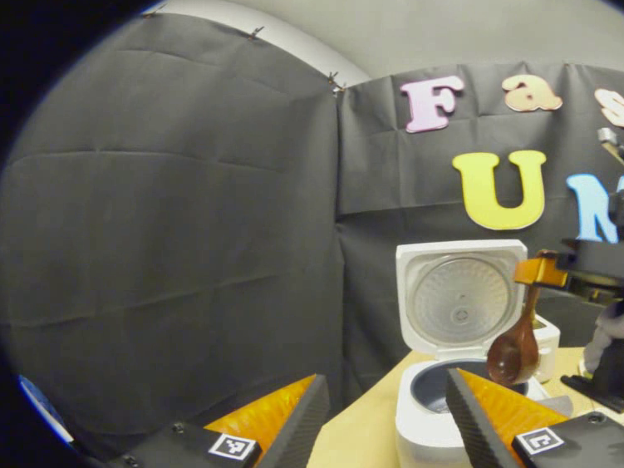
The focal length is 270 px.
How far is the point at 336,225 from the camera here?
1.23 m

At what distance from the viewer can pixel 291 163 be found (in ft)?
3.44

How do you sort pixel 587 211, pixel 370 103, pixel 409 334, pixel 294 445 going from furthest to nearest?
pixel 370 103
pixel 587 211
pixel 409 334
pixel 294 445

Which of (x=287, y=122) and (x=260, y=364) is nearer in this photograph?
(x=260, y=364)

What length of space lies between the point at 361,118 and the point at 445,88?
468 millimetres

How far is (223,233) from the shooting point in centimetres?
79.6

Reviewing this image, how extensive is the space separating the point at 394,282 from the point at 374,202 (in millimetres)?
401

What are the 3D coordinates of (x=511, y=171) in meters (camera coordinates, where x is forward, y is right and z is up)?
(0.781, 0.736, 0.302)

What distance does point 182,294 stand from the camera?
2.185 feet

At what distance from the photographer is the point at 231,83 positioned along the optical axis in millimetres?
844

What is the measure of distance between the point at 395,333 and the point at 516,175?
89.9cm

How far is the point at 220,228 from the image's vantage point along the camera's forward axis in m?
0.79

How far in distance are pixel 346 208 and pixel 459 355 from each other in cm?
88.0

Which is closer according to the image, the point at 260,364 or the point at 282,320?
the point at 260,364

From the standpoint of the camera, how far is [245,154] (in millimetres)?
890

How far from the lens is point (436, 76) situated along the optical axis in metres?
1.05

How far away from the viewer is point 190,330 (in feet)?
2.15

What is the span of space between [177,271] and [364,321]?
2.678 feet

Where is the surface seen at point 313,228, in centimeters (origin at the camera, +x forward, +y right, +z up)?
(108.1, 0.6, 2.7)

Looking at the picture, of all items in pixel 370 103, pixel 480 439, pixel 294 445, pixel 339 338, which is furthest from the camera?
pixel 370 103

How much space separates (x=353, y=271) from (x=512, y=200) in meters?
0.74

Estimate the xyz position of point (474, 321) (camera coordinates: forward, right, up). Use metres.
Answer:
(0.441, 0.328, -0.204)
